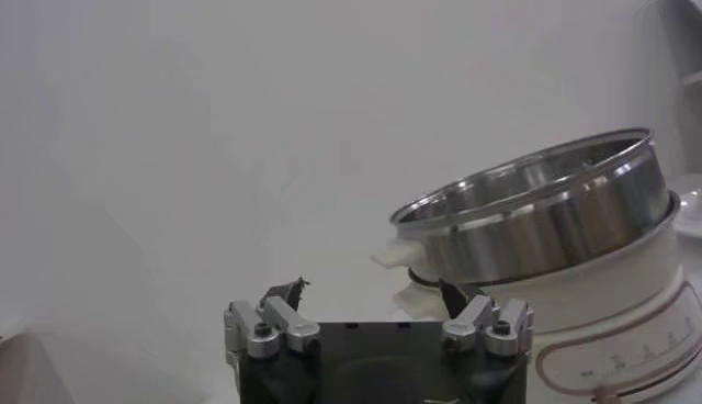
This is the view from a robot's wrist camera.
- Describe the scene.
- A robot gripper with grey metal linkages on a black body points toward a pale, plain background. To the right is a cream-coloured kitchen appliance with a shiny metal pot or steamer tier resting on it at a tilt. Part of a white object shows at the far right edge.
- distance from camera to the steamer at (547, 221)? Report lengths in centimetres. Reply in plain English.
- The range from the camera to the steamer at (547, 221) is 30.7 centimeters.
- Nearer to camera: the spot at (589, 276), or the spot at (368, 139)? Reply in plain English.
- Checking the spot at (589, 276) against the spot at (368, 139), the one with less depth is the spot at (589, 276).
- Depth estimate for the spot at (171, 367), please. Report lengths in centimetres. Reply in plain English.
- Relative to the camera, the spot at (171, 367) sits at a depth of 66.7 centimeters.
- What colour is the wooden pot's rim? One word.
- Silver (the pot is metal, not wooden)
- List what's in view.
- Gripper, metal pot, cream appliance, pale wall or surface
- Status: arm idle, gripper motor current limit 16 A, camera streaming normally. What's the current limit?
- 16 A
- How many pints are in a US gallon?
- 8 pints
